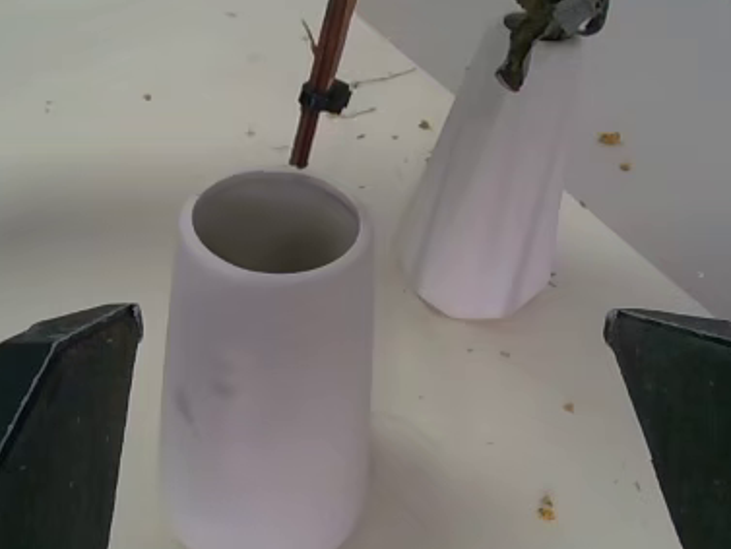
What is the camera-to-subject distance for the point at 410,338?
0.381 m

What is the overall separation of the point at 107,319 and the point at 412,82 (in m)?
0.517

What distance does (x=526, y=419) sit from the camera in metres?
0.353

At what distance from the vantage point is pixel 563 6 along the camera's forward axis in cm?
27.2

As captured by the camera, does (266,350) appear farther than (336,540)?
No

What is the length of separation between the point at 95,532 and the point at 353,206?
5.91 inches

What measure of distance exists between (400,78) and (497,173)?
26.2 centimetres

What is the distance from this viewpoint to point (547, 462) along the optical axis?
336 mm

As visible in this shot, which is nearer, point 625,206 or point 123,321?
point 123,321

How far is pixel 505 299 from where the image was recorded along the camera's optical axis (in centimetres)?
38.0

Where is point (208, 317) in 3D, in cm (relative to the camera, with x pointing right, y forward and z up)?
(-4.3, 21.2, -1.1)

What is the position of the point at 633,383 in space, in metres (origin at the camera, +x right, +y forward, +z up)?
(0.034, 0.103, -0.014)

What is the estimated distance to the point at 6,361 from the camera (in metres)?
0.073

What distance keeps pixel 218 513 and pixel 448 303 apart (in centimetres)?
16.9

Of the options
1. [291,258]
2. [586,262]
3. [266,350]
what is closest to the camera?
[266,350]

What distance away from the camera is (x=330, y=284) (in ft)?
0.679

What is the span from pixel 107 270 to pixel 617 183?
0.324 m

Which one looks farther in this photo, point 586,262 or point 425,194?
point 586,262

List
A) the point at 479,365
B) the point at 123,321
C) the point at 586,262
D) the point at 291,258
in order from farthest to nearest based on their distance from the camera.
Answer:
the point at 586,262, the point at 479,365, the point at 291,258, the point at 123,321

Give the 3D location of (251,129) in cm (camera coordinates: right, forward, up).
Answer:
(-7.5, 50.6, 9.6)

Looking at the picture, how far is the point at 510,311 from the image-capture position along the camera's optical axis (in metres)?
0.387

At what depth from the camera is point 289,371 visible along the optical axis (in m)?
0.219

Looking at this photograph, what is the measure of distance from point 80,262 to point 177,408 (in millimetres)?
178
